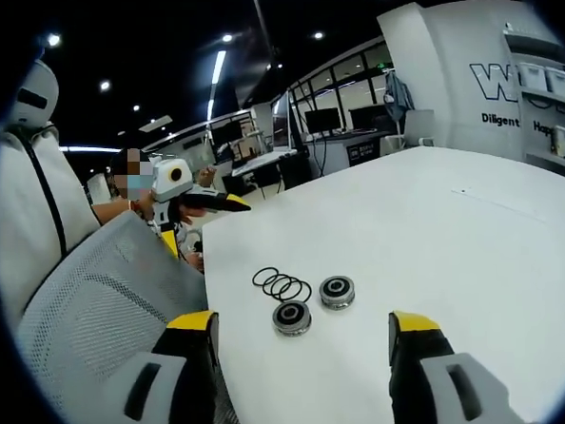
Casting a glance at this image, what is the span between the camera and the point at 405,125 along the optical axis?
1927 mm

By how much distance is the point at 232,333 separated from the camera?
0.211 meters

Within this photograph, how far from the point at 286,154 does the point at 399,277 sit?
2.019 feet

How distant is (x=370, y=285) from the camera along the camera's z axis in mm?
222

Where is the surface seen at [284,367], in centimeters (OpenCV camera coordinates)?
(-0.1, 15.2, 15.5)

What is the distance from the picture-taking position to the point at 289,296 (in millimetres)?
250

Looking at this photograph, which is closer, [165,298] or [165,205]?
[165,298]

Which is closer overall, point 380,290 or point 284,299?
point 380,290

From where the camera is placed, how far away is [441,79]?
4.359 ft

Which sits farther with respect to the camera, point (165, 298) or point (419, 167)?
point (419, 167)

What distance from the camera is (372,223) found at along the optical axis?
0.351 m

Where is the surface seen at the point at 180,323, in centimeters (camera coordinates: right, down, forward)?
(-7.7, 8.0, 11.8)

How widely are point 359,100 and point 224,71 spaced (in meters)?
2.631

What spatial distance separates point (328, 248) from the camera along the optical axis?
0.323 metres

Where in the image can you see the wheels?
(336, 292)

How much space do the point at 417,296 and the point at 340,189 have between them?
0.421m

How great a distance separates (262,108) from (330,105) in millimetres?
2054

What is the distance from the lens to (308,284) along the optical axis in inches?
10.15
